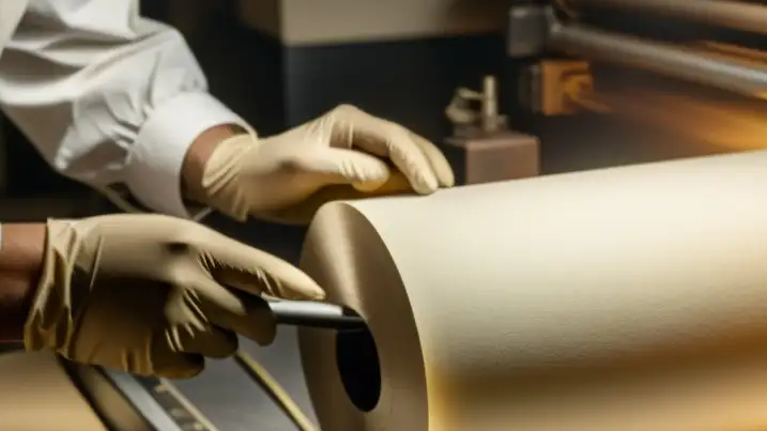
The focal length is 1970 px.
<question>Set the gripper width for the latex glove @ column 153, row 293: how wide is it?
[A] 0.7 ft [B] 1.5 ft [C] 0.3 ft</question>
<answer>C</answer>
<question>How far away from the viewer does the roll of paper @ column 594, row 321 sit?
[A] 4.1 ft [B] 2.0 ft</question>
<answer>A</answer>
